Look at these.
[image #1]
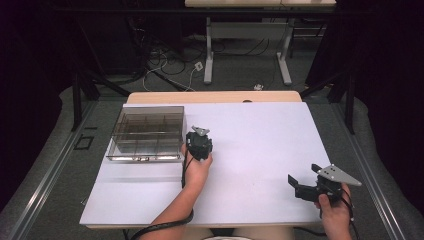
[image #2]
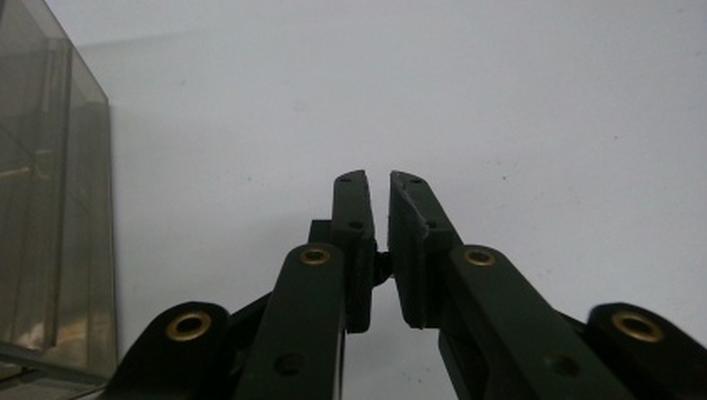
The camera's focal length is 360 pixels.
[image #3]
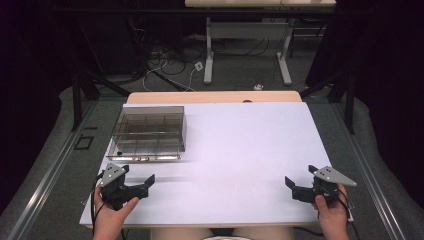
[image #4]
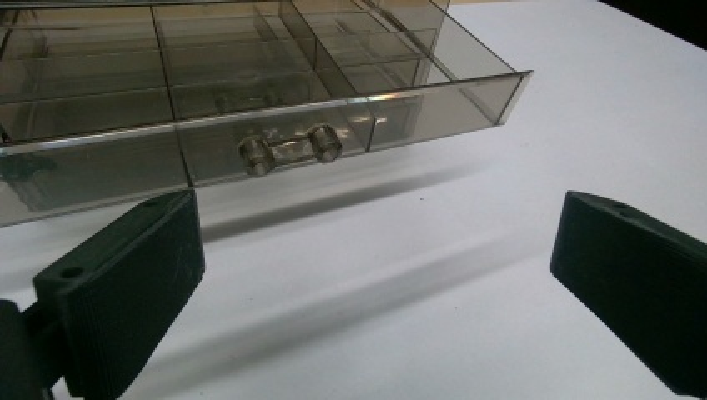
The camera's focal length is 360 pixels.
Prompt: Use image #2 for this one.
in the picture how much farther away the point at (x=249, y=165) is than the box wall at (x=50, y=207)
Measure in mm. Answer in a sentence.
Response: Taking the box wall at (x=50, y=207) as the reference, the point at (x=249, y=165) is farther away by 53 millimetres.

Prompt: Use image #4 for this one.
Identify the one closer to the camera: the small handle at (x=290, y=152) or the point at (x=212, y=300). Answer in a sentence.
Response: Out of the small handle at (x=290, y=152) and the point at (x=212, y=300), closest to the camera is the small handle at (x=290, y=152).

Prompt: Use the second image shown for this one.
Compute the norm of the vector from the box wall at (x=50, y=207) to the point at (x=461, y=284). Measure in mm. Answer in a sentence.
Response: Measured in 3D, the distance from the box wall at (x=50, y=207) to the point at (x=461, y=284) is 116 millimetres.

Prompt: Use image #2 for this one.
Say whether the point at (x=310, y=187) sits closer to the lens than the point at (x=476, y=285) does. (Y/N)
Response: N

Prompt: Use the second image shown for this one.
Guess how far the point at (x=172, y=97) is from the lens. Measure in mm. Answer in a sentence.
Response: The depth of the point at (x=172, y=97) is 176 millimetres.

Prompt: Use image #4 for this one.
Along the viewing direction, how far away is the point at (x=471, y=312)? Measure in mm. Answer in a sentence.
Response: The camera's distance to the point at (x=471, y=312) comes out to 185 millimetres.

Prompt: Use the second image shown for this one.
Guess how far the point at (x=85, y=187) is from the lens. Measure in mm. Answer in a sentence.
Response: From where the picture was taken, the point at (x=85, y=187) is about 128 millimetres away.

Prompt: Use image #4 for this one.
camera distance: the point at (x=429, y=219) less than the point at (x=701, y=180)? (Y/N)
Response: Y

